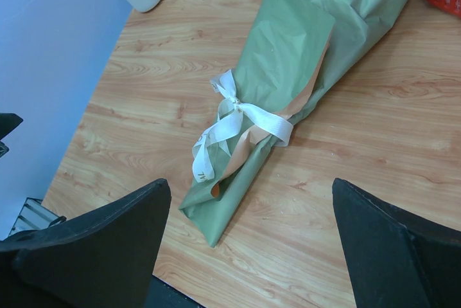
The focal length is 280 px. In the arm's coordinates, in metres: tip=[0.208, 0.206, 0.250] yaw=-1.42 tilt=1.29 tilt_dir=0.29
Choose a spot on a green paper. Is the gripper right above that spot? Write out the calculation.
Green paper: pixel (293, 24)
Where the gripper would land: (330, 229)
Error right in the image ≈ -0.005 m
Error up in the image ≈ 0.265 m
Image right, in the arm's axes = (cos(yaw), sin(yaw)) = (cos(-1.42), sin(-1.42)) = (0.150, -0.989)
Image up, in the arm's axes = (-sin(yaw), cos(yaw)) = (0.989, 0.150)
Move = error right × image right + error up × image up = -0.005 × (0.150, -0.989) + 0.265 × (0.989, 0.150) = (0.261, 0.045) m
Target = tip + move = (0.208, 0.206) + (0.261, 0.045) = (0.469, 0.251) m
Length of the move = √(0.261² + 0.045²) = 0.265 m
Lined up (within 0.02 m)? 0.265 ≥ 0.02, so no
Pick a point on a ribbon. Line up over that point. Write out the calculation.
Ribbon: pixel (270, 121)
Where the gripper would land: (330, 229)
Error right in the image ≈ -0.050 m
Error up in the image ≈ 0.132 m
Image right, in the arm's axes = (cos(yaw), sin(yaw)) = (cos(-1.42), sin(-1.42)) = (0.150, -0.989)
Image up, in the arm's axes = (-sin(yaw), cos(yaw)) = (0.989, 0.150)
Move = error right × image right + error up × image up = -0.050 × (0.150, -0.989) + 0.132 × (0.989, 0.150) = (0.123, 0.069) m
Target = tip + move = (0.208, 0.206) + (0.123, 0.069) = (0.331, 0.275) m
Length of the move = √(0.123² + 0.069²) = 0.141 m
Already lined up (within 0.02 m)? 0.141 ≥ 0.02, so no
